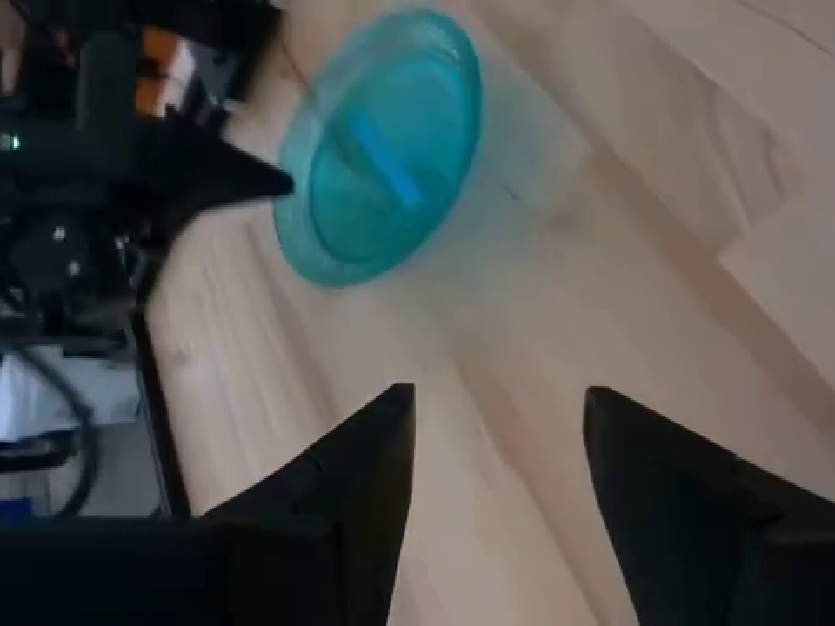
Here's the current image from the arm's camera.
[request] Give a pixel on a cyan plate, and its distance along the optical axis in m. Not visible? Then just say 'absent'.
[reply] (378, 146), 0.347m
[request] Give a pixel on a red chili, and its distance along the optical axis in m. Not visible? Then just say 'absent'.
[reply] absent
